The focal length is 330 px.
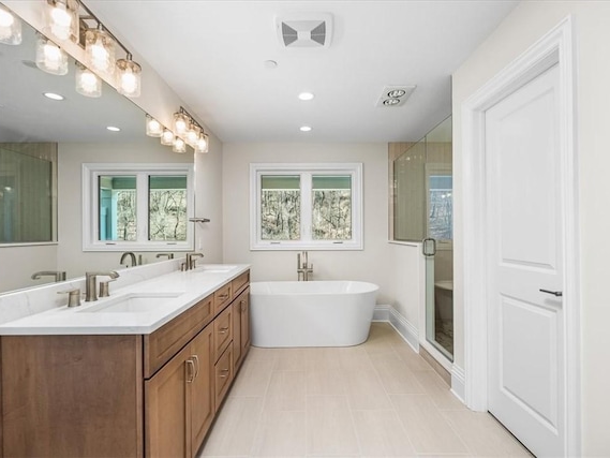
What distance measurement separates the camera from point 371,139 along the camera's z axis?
14.4ft

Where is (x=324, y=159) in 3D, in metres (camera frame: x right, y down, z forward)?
(0.26, -0.95, 4.51)

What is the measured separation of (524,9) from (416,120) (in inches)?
76.1

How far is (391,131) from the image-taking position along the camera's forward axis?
4.03 m

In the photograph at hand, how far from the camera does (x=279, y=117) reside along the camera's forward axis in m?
3.48

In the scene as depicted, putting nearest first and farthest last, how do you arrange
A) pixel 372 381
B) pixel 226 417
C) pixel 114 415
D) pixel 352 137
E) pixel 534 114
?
pixel 114 415 → pixel 534 114 → pixel 226 417 → pixel 372 381 → pixel 352 137

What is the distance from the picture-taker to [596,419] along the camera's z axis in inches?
51.9

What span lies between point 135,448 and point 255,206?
3.48 metres

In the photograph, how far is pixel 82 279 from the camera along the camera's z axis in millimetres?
1782

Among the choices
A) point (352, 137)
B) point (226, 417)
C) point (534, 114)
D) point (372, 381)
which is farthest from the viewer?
point (352, 137)

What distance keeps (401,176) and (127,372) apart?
146 inches

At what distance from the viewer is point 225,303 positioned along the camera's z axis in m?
2.48

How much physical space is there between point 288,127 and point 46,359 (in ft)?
10.4

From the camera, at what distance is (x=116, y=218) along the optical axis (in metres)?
2.19

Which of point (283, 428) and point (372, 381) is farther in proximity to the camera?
point (372, 381)

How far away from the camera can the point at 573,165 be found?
4.57 feet

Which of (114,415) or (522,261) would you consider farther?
(522,261)

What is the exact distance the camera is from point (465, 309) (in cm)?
230

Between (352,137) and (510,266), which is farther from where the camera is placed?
(352,137)

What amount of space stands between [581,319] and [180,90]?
305 cm

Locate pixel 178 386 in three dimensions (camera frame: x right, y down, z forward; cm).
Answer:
(-58, 72, 151)

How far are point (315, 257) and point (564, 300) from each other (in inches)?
127

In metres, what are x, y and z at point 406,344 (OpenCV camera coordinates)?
(1.11, 1.26, 3.59)
